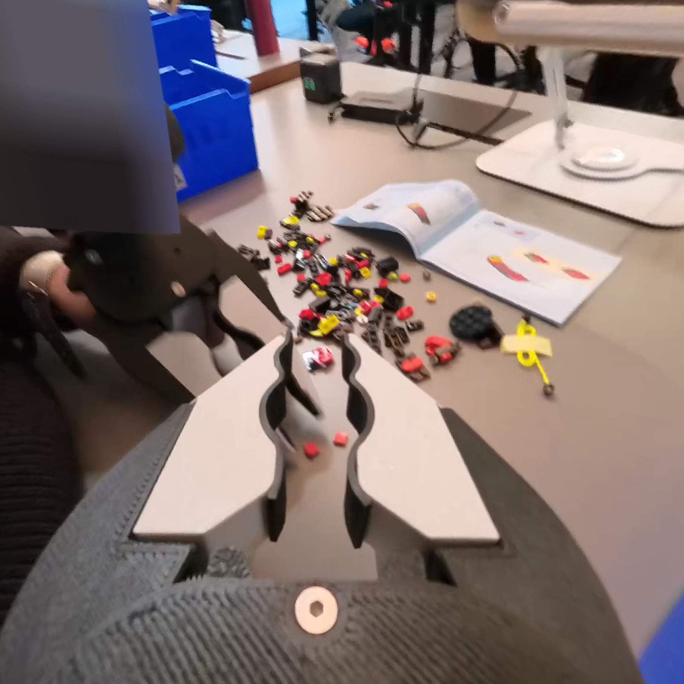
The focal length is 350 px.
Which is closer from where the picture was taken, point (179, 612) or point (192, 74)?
point (179, 612)

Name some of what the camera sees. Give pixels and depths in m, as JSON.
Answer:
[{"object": "open booklet", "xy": [489, 243], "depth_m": 0.353}]

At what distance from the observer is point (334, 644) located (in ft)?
0.143

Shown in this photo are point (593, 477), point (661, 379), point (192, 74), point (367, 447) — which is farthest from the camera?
point (192, 74)

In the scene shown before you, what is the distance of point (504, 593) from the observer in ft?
0.179

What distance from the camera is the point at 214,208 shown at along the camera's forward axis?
18.38 inches

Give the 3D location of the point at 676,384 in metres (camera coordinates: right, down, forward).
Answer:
(0.214, 0.029, 0.240)

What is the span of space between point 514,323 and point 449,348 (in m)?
0.064

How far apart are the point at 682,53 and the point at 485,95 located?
0.387 meters

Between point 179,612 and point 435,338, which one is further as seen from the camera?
point 435,338

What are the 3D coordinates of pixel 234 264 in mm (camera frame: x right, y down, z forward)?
(-67, -46, 215)

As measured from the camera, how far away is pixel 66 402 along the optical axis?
0.269 metres

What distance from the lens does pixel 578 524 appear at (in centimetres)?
18.8

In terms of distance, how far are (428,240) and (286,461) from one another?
249 mm

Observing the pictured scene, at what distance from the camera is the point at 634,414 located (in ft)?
0.750

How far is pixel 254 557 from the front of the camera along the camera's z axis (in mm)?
186

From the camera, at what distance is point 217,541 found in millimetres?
60

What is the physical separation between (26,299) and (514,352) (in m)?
0.340
